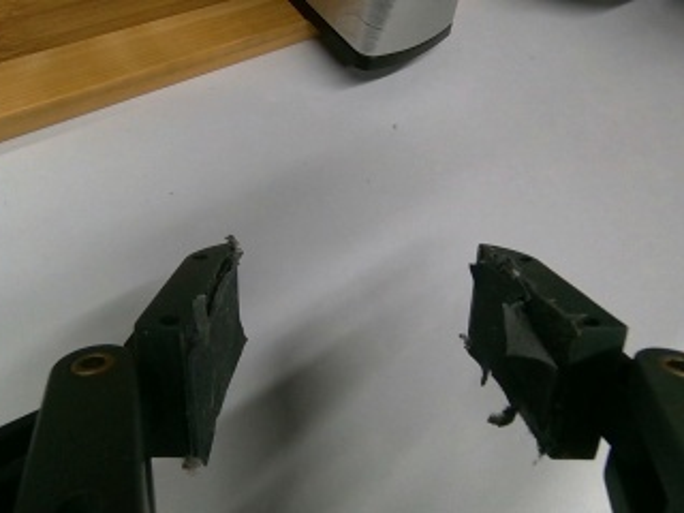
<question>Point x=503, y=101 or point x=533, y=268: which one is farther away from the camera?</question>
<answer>point x=503, y=101</answer>
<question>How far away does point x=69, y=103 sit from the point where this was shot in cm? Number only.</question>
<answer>14.2</answer>
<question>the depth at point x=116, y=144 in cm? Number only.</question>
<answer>14.7</answer>
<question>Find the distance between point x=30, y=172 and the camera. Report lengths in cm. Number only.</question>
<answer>13.6</answer>
